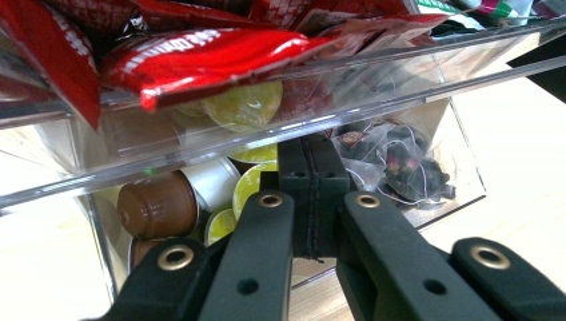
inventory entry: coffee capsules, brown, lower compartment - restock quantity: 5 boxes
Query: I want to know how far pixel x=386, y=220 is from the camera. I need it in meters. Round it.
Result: 0.07
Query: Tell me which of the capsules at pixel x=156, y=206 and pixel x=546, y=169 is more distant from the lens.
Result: pixel x=546, y=169
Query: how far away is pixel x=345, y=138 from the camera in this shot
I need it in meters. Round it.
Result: 0.22
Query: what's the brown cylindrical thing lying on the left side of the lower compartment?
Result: a coffee capsule
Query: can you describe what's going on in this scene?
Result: a black gripper is reaching into the lower compartment of a clear plastic organizer. that compartment holds brown and yellow-green capsules on one side and what look like tea bags on the other, while shiny red packets fill the level above. the organizer sits on a light-colored surface.
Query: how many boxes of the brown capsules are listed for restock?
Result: the restock quantity listed is 5 boxes.
